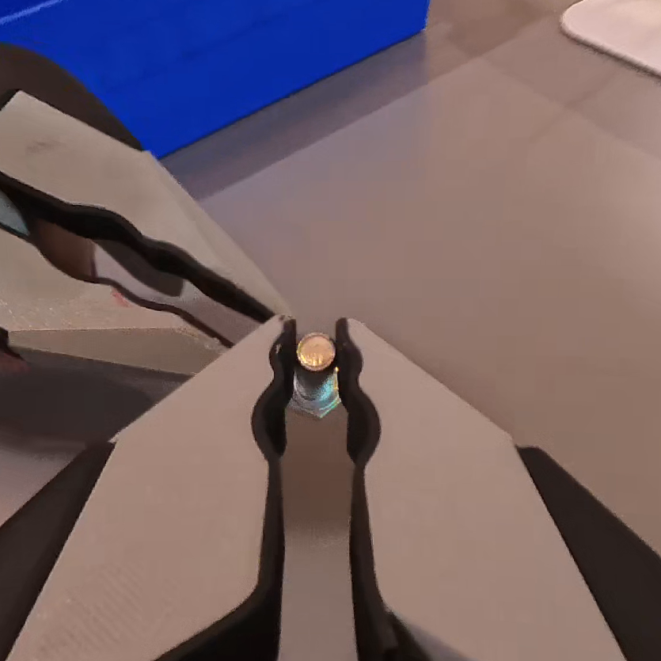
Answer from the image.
Q1. I'd like the distance from the camera to the surface at (65, 553).
A1. Approximately 74 millimeters

Q2. Any idea how far the surface at (65, 553) is from the surface at (169, 127)?
A2. Approximately 346 millimeters

Q3. depth of the surface at (169, 127)
A3. Approximately 383 millimeters

